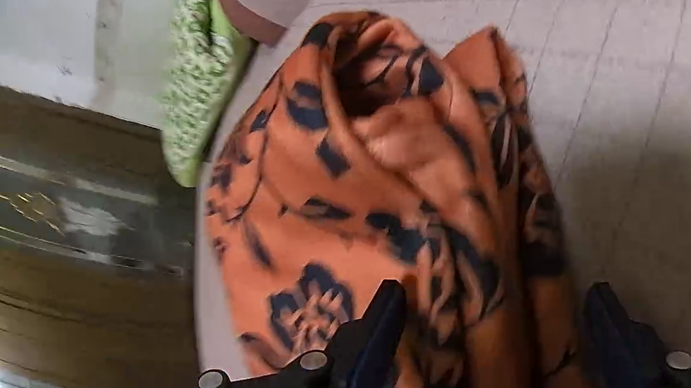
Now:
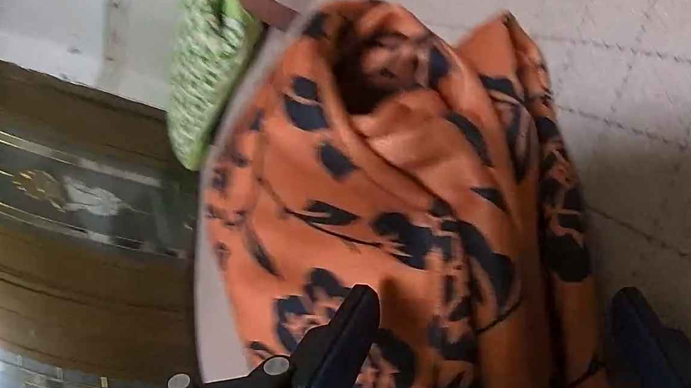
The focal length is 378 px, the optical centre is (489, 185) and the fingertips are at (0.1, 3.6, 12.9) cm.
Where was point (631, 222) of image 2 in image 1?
[600, 220]
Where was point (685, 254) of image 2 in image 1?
[650, 250]
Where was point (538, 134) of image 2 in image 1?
[518, 142]
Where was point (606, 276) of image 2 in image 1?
[579, 272]
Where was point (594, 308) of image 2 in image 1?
[568, 303]
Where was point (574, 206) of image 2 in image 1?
[547, 207]
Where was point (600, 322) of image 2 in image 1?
[573, 317]
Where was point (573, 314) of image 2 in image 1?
[546, 309]
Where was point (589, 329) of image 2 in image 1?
[563, 324]
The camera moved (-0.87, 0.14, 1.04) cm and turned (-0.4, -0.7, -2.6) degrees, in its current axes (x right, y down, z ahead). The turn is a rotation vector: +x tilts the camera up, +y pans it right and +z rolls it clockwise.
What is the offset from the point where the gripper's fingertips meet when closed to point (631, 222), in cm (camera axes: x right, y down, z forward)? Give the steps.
Same point in image 1: (600, 220)
Lens distortion: too large to triangulate
Depth ≈ 13.0 cm
Right of the camera ≈ 5.2 cm
Down from the camera ≈ 1.3 cm
From the fingertips = (right, down, depth) − fingertips = (5.2, 1.3, 13.0) − (0.1, 3.6, 12.9) = (5.1, -2.3, 0.1) cm
Would closing now pinch that exact spot? no
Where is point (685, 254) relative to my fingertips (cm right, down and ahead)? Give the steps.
Same point in image 1: (650, 250)
Lens distortion: too large to triangulate
Depth ≈ 11.5 cm
Right of the camera ≈ 6.7 cm
Down from the camera ≈ 2.3 cm
From the fingertips = (right, down, depth) − fingertips = (6.7, 2.3, 11.5) − (0.1, 3.6, 12.9) = (6.6, -1.3, -1.4) cm
Would closing now pinch that exact spot? no
